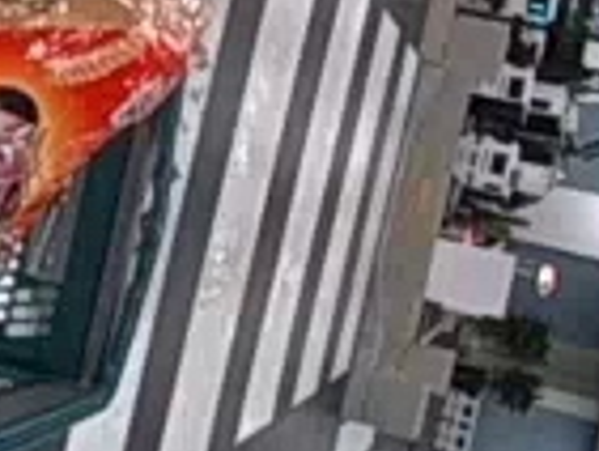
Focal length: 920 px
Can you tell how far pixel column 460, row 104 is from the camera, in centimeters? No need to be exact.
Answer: 809 centimeters
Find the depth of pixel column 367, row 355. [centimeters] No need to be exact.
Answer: 693 centimeters
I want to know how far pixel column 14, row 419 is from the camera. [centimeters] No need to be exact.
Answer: 40 centimeters
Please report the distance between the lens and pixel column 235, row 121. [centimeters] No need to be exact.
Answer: 320 centimeters
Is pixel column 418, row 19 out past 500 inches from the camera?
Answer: No
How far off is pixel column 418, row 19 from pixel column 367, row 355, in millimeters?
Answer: 2490 millimeters
